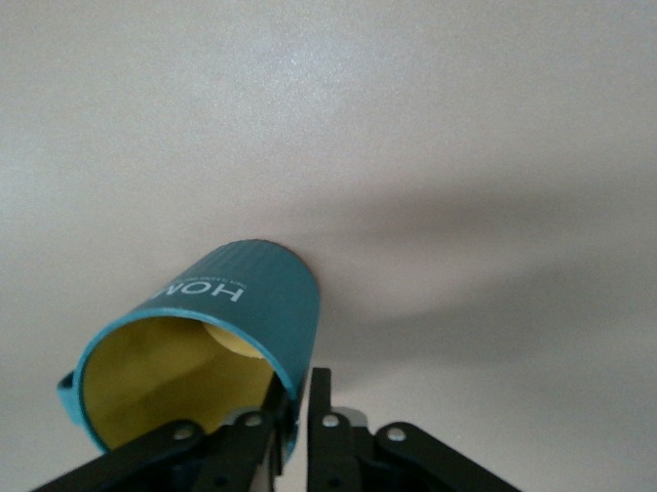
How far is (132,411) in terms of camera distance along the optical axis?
0.165 meters

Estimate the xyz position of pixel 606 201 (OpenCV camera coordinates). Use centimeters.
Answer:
(13.6, -2.3, 19.5)

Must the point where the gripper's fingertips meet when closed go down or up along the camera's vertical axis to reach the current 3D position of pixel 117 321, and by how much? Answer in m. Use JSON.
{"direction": "up", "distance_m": 0.034}

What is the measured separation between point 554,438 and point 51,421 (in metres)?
0.332

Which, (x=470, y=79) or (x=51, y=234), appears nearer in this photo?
(x=470, y=79)

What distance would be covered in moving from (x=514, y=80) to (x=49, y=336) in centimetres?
31.4

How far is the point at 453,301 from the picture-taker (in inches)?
8.59

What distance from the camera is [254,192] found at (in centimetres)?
21.6

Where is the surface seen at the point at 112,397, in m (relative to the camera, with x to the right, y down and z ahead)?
(-0.087, 0.060, 0.157)

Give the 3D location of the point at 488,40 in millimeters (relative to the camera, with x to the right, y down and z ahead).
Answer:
(73, -96, 183)

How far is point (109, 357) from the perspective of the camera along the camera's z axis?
0.156 m

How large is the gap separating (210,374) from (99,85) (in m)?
0.167

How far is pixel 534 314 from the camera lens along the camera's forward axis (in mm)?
214

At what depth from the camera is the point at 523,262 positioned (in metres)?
0.208

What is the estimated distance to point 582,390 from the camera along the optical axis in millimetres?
222

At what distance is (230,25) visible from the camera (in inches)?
7.70

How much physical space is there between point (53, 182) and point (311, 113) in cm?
15.8

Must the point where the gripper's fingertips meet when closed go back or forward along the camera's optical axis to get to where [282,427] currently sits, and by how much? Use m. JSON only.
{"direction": "back", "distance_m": 0.030}

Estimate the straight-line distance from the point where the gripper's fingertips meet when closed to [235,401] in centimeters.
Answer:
5.5

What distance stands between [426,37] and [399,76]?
0.82 inches

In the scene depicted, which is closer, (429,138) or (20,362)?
(429,138)

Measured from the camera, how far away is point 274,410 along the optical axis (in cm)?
12.8

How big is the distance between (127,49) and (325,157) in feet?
0.386

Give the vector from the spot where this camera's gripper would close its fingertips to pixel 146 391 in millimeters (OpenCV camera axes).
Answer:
(-71, 4, 11)

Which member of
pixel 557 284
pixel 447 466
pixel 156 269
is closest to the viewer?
pixel 447 466

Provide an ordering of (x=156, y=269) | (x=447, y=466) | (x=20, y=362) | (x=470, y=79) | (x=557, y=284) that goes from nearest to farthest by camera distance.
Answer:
(x=447, y=466), (x=470, y=79), (x=557, y=284), (x=156, y=269), (x=20, y=362)

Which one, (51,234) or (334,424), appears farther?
(51,234)
